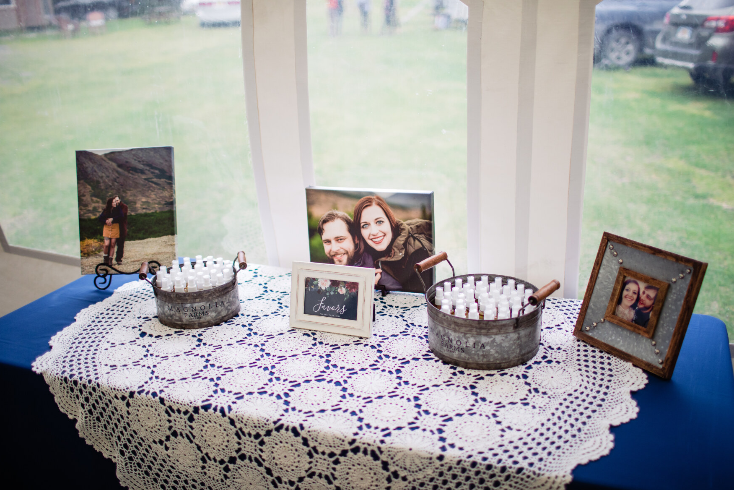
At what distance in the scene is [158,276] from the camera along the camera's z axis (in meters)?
1.55

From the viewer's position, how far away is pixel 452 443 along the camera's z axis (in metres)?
1.03

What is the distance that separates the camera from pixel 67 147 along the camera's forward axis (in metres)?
2.53

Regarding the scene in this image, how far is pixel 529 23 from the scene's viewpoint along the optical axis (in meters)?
1.44

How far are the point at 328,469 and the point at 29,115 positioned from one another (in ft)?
7.85

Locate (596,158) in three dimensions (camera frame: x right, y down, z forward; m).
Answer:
(0.79, -0.30, 1.73)

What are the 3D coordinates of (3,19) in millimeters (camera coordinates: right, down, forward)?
(-1721, -1068, 2378)

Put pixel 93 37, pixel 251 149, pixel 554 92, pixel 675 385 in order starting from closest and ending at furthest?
pixel 675 385 → pixel 554 92 → pixel 251 149 → pixel 93 37

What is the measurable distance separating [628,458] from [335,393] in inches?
24.8

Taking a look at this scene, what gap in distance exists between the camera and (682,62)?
1518mm

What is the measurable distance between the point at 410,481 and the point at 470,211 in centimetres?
92

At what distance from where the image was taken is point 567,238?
63.3 inches

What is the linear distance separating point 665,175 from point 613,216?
8.3 inches

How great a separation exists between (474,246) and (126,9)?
1.76m

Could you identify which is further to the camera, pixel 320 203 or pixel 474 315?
pixel 320 203

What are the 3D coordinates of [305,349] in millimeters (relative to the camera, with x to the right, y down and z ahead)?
(-167, 286, 1375)

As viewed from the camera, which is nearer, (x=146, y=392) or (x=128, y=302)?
(x=146, y=392)

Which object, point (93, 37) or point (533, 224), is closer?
point (533, 224)

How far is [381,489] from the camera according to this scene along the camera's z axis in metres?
1.06

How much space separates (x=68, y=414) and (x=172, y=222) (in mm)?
697

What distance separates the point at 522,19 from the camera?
1445 mm

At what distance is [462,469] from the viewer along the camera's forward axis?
100 cm

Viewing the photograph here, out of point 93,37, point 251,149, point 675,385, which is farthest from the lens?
point 93,37
